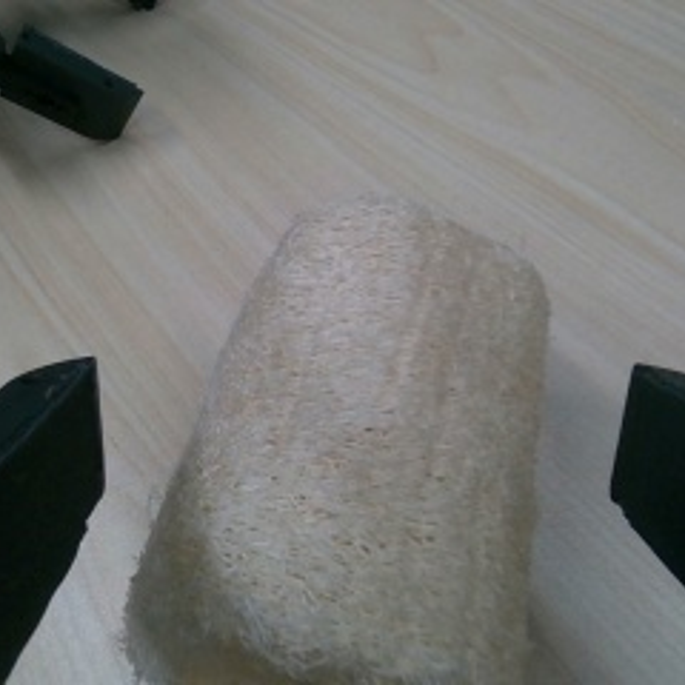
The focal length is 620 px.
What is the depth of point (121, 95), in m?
0.20
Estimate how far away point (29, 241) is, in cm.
20.3
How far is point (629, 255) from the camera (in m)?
0.17
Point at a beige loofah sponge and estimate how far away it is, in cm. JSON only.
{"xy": [378, 429], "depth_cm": 9.0}
